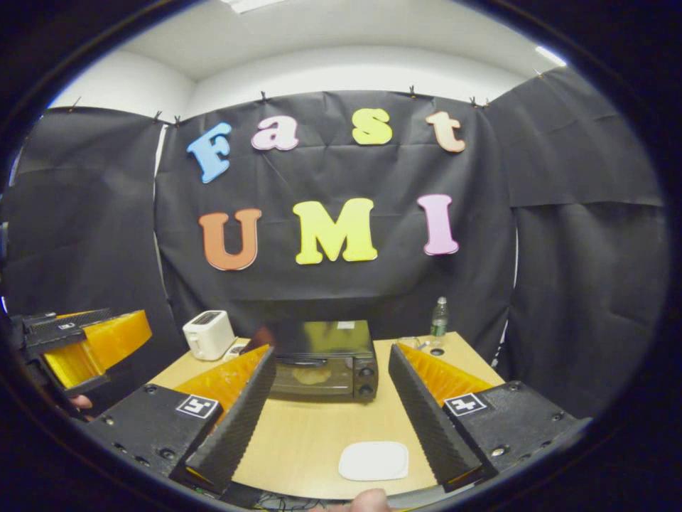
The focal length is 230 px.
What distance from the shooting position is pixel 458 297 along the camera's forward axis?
95.7 cm

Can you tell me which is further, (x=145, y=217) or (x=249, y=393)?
(x=145, y=217)

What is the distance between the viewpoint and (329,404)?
49.1 cm

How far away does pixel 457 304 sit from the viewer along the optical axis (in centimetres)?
95.8

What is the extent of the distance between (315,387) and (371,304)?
1.734 feet

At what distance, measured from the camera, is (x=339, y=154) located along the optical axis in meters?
0.94

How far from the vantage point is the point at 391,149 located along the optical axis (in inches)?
37.17

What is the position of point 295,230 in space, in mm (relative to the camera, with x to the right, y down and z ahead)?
(-196, -123, 956)

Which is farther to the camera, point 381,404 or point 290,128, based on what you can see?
point 290,128

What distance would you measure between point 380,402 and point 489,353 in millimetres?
912

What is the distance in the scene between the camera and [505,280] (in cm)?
94.1

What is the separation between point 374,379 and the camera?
47.5 centimetres

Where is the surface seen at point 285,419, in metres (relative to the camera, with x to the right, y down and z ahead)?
(-0.136, 0.474, 0.423)

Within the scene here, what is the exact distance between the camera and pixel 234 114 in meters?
0.84

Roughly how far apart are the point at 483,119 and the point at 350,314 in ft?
4.85

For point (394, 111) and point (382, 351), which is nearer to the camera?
point (382, 351)

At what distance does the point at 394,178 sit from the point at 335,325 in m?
0.75

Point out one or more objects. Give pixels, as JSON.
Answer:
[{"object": "white plate", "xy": [373, 461]}]
